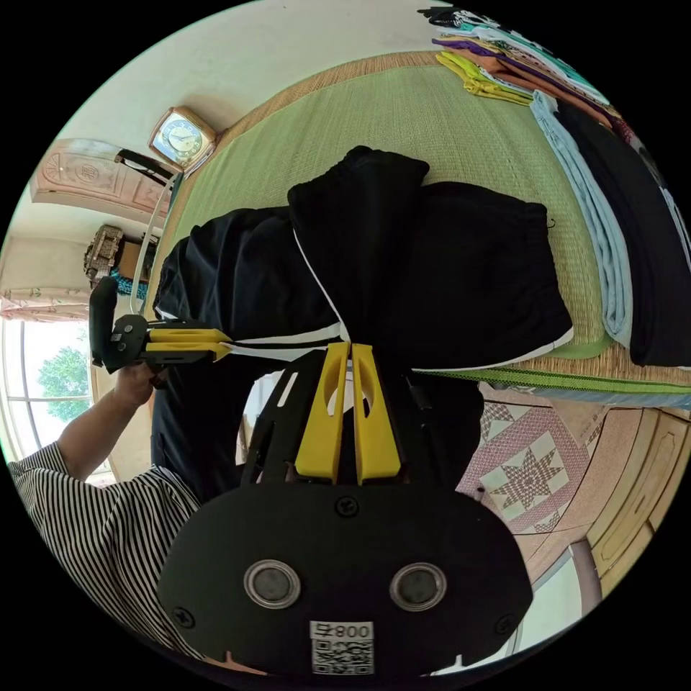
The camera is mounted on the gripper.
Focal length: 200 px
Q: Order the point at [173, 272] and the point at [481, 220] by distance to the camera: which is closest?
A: the point at [481, 220]
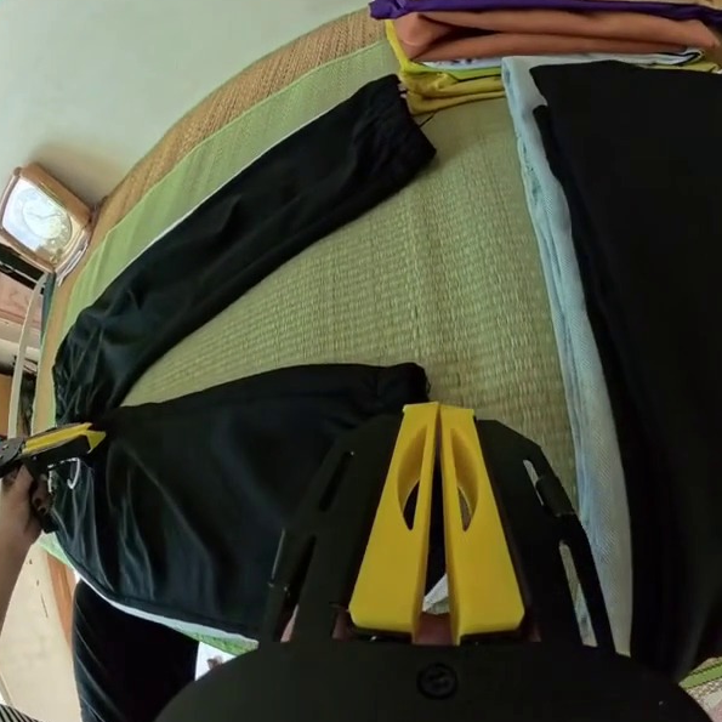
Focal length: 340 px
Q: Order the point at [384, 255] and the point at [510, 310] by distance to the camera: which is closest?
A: the point at [510, 310]
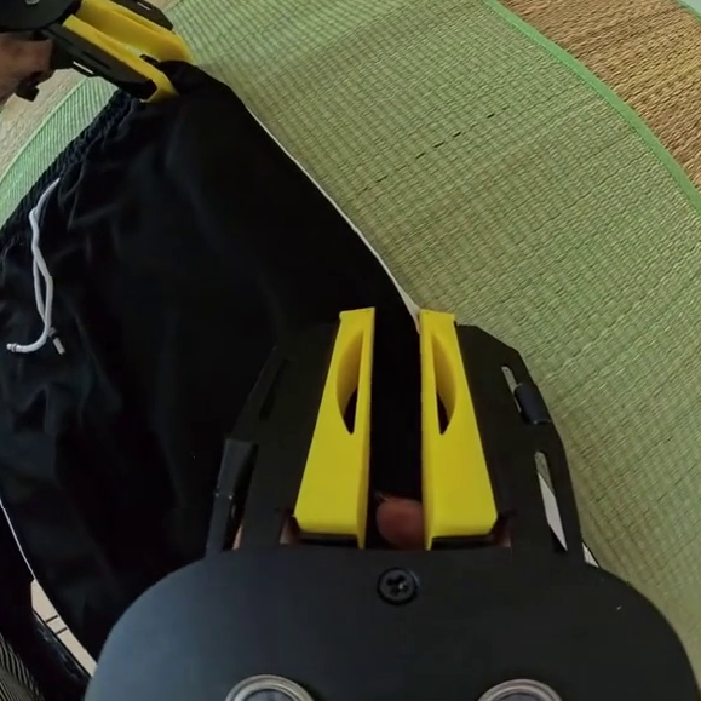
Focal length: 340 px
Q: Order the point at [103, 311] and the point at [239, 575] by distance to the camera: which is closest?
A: the point at [239, 575]
